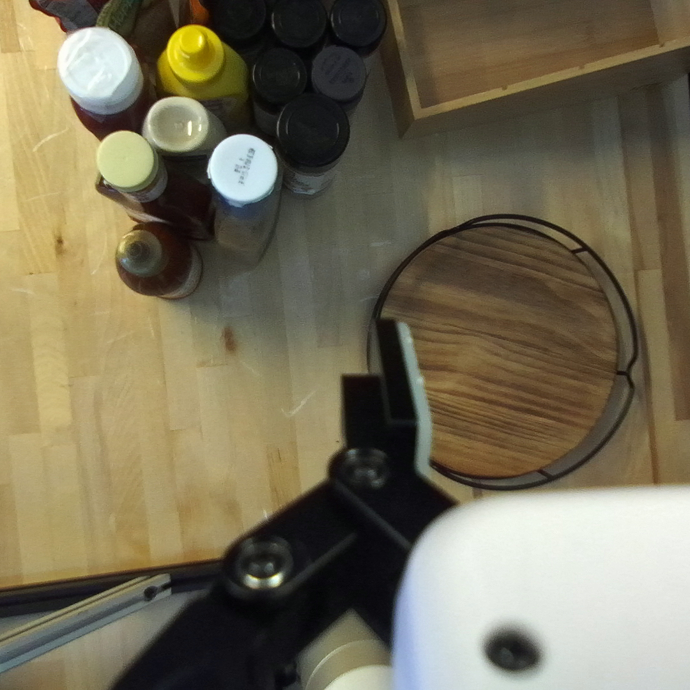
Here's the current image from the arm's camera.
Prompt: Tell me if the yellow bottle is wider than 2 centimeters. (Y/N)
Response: Y

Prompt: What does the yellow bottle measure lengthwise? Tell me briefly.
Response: Maybe 7.1 centimeters.

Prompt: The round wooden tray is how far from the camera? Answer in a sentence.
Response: The camera is 60.8 centimeters from the round wooden tray.

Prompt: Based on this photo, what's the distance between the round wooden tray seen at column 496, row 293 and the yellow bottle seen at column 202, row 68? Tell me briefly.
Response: Around 31.4 centimeters.

